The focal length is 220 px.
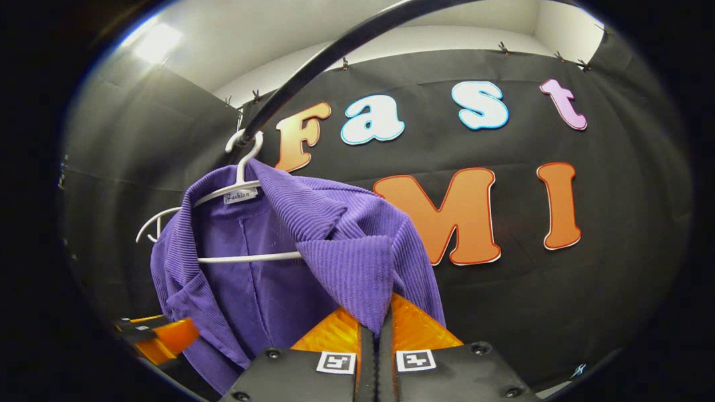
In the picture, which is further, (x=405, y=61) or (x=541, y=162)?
(x=405, y=61)

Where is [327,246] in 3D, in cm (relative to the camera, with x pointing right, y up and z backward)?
(-1.8, -3.0, -12.2)

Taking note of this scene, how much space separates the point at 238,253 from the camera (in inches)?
9.71

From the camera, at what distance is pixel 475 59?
1.939 ft

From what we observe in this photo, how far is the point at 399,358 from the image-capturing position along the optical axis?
63 mm

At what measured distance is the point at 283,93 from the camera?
0.172 m

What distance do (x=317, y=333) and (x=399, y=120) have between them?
731mm

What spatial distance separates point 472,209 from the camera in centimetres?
55.7

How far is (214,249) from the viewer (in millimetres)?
251

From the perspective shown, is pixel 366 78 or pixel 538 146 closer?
pixel 538 146

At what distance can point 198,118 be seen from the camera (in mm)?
920

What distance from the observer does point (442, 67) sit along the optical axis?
0.644 metres

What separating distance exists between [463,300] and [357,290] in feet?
1.965

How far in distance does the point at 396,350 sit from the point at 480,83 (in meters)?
0.870

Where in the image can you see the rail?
[377,22]

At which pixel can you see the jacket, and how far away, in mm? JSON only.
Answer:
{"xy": [343, 250], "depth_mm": 119}

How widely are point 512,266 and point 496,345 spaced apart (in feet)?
1.102

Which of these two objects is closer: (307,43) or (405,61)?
(405,61)

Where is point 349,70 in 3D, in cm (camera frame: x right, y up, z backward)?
(-4.7, 67.8, -81.5)
